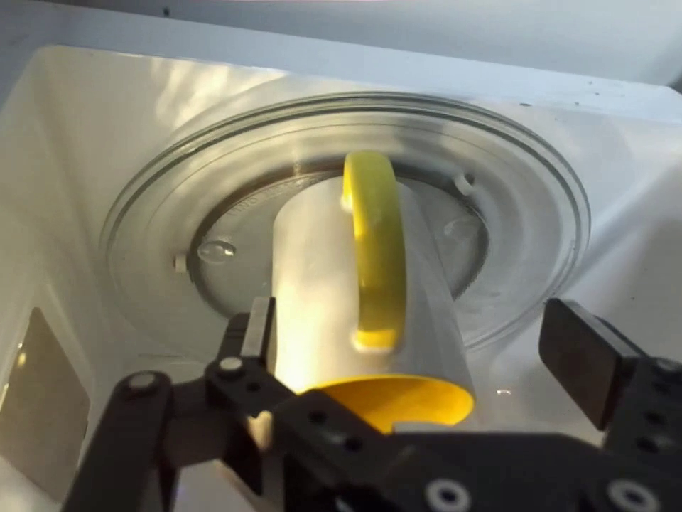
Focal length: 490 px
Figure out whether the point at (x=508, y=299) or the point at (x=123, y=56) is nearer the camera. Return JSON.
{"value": "point at (x=123, y=56)"}
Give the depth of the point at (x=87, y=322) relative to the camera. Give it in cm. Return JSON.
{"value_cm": 25.1}
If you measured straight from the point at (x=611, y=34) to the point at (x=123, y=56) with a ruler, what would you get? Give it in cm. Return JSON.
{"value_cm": 21.6}
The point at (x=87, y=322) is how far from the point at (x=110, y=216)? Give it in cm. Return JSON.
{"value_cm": 6.6}
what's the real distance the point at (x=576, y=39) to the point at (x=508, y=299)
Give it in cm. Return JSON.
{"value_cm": 15.6}
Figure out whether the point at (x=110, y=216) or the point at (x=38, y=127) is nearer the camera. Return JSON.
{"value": "point at (x=38, y=127)"}
